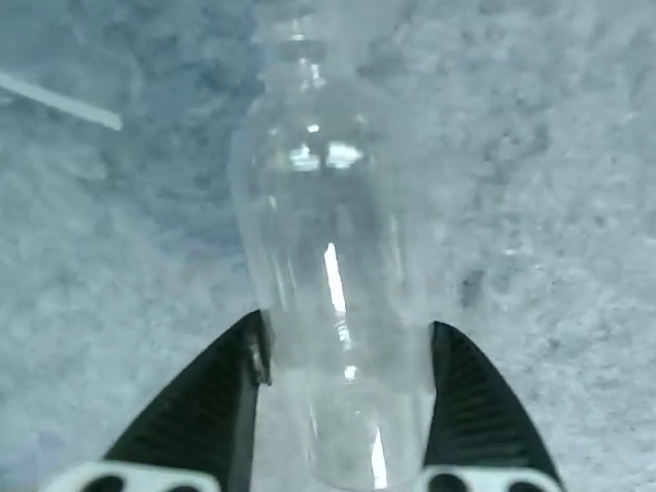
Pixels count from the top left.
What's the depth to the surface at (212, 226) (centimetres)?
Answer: 13.2 cm.
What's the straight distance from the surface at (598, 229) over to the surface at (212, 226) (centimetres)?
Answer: 10.3 cm.
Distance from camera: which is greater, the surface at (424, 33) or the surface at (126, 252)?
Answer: The surface at (126, 252).
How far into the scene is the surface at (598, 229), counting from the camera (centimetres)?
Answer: 11.8 cm.
